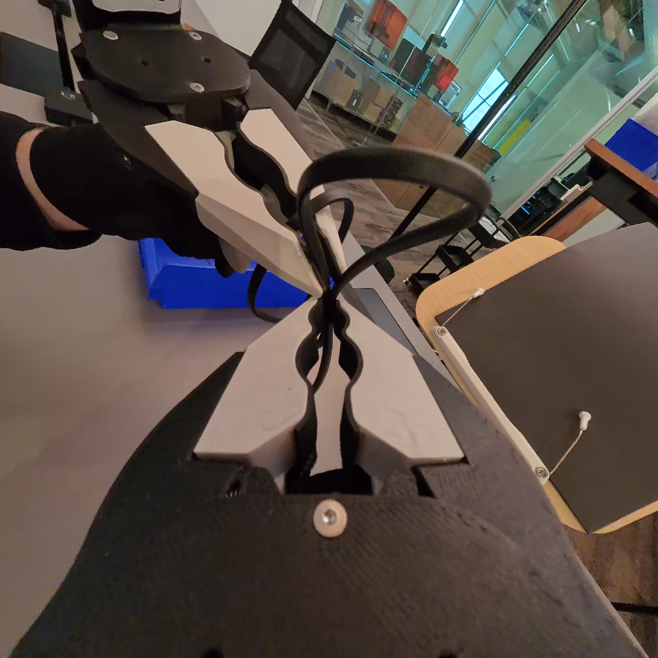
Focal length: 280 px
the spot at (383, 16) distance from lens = 389.8cm
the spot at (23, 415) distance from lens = 26.6cm
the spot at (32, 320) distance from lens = 31.5cm
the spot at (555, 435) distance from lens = 32.4cm
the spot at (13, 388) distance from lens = 27.4cm
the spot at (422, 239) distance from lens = 10.2cm
